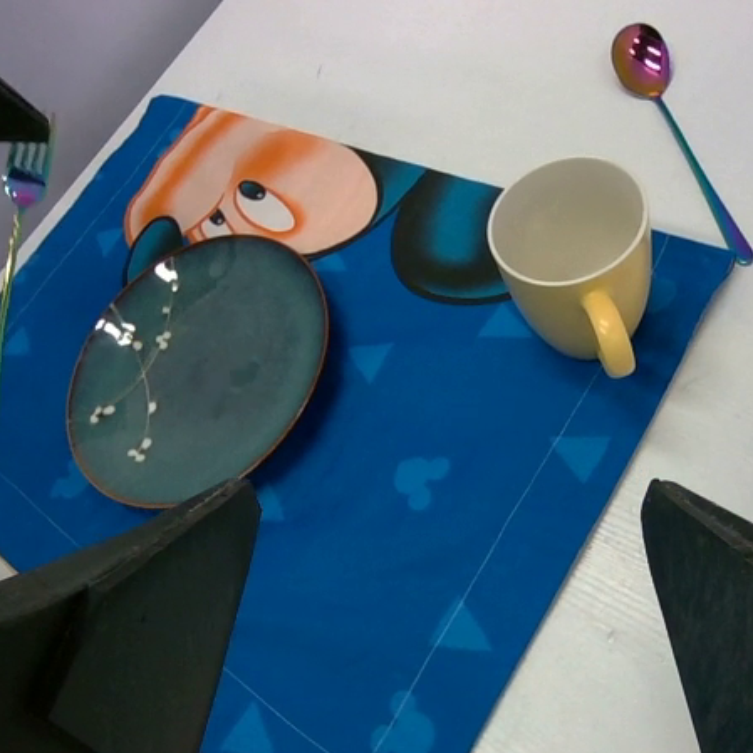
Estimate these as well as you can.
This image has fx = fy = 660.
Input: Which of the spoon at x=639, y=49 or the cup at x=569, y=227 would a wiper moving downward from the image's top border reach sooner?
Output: the spoon
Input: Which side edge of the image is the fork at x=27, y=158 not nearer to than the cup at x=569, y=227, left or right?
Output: right
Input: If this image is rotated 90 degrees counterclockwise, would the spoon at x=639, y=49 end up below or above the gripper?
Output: above
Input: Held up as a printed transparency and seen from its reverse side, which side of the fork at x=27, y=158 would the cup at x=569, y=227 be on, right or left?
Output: left
